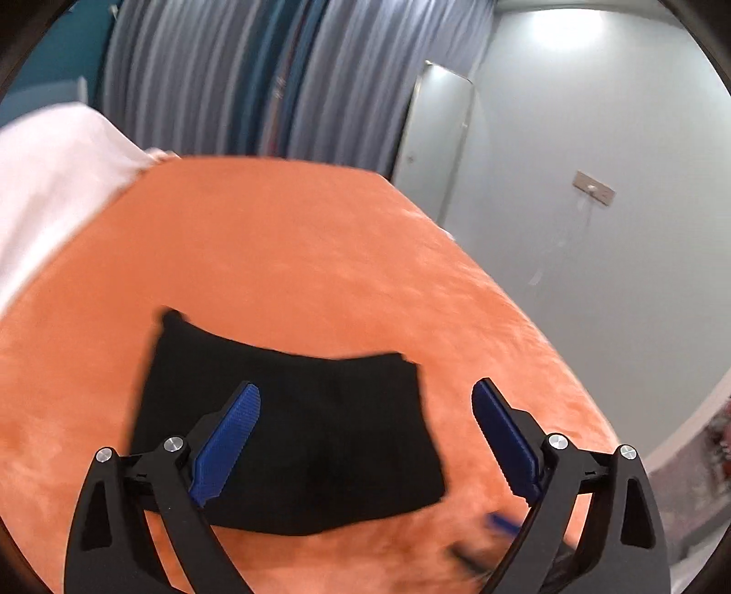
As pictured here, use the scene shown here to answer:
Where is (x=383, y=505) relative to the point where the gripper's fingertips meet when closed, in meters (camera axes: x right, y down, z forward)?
(0.012, 0.153, 0.087)

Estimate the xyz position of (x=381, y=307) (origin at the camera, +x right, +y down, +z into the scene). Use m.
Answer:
(0.019, 0.002, 0.479)

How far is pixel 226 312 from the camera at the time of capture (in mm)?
371

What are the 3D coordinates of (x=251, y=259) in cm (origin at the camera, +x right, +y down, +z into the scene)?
(-22.2, -8.7, 49.3)

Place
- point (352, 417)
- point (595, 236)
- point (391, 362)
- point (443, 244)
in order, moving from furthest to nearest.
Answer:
point (595, 236) > point (443, 244) > point (391, 362) > point (352, 417)

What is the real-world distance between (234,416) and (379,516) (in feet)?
0.684

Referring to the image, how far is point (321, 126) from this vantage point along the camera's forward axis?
1618mm

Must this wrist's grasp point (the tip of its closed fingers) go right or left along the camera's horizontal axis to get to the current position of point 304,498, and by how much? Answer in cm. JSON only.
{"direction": "left", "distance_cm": 5.8}

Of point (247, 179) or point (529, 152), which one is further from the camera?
point (529, 152)

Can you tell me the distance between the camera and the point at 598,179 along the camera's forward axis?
95.6 cm

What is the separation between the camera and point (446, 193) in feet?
7.200

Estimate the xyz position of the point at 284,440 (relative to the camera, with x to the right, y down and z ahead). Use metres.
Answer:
(-0.081, 0.126, 0.236)

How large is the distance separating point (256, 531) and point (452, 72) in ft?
8.601

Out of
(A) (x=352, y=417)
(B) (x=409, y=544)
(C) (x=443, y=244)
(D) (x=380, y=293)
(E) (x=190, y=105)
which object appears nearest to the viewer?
(B) (x=409, y=544)

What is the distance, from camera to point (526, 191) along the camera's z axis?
141.5 cm

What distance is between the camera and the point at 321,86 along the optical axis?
1434 millimetres

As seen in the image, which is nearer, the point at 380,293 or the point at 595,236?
the point at 380,293

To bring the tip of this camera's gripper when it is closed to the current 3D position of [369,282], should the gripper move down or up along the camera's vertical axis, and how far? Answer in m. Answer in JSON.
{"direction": "up", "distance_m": 0.079}

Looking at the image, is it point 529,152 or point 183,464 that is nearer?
point 183,464

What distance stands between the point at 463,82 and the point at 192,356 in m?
2.527

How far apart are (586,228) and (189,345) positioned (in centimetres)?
157.2

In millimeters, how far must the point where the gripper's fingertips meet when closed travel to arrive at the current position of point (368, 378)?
204

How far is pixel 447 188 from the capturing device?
2161 millimetres

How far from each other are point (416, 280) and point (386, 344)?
22.0 cm

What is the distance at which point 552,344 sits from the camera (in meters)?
1.293

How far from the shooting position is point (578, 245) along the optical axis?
113.1 centimetres

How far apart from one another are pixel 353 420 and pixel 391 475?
2.79 inches
